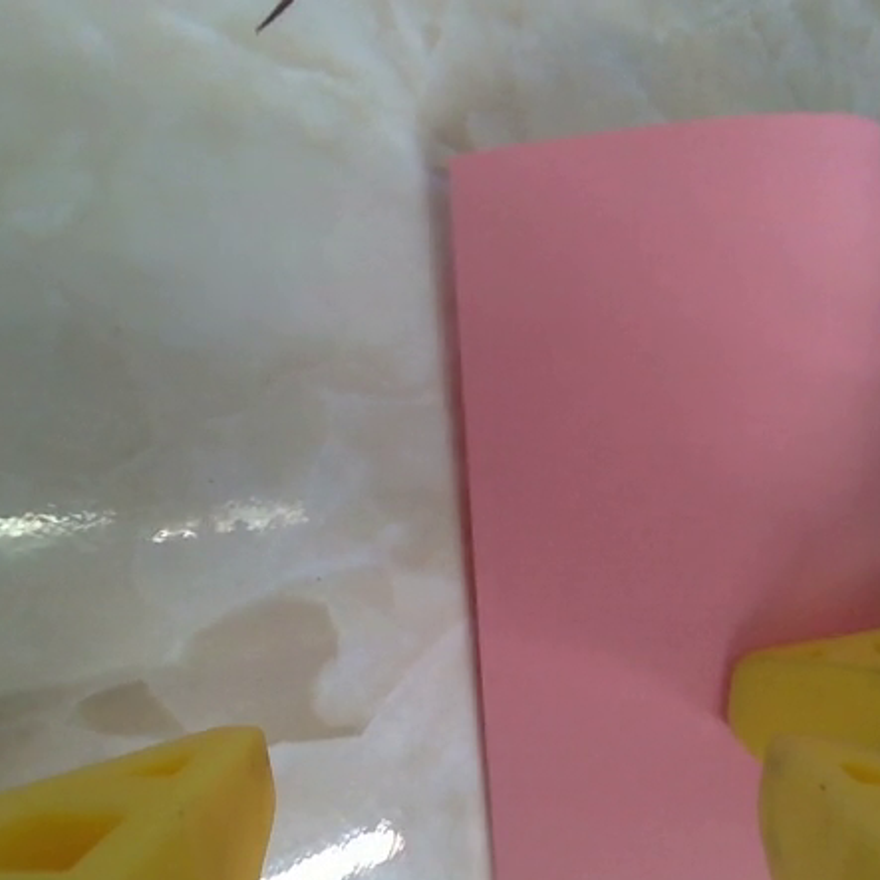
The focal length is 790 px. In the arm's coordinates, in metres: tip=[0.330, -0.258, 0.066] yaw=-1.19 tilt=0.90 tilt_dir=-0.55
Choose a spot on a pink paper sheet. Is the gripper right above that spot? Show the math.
Pink paper sheet: pixel (676, 326)
Going straight down, the gripper lands at: (304, 696)
Gap right in the picture: about 0.046 m
Gap up in the picture: about 0.062 m
Picture right, in the arm's axes = (cos(yaw), sin(yaw)) = (cos(-1.19), sin(-1.19)) = (0.372, -0.928)
Picture up, in the arm's axes = (-sin(yaw), cos(yaw)) = (0.928, 0.372)
Move = gap right * picture right + gap up * picture up = 0.046 * (0.372, -0.928) + 0.062 * (0.928, 0.372) = (0.075, -0.020) m
Goal = tip + move = (0.330, -0.258) + (0.075, -0.020) = (0.405, -0.278) m
Distance to move = sqrt(0.075^2 + (-0.020)^2) = 0.078 m
Lined up (within 0.02 m)? 0.078 >= 0.02, so no
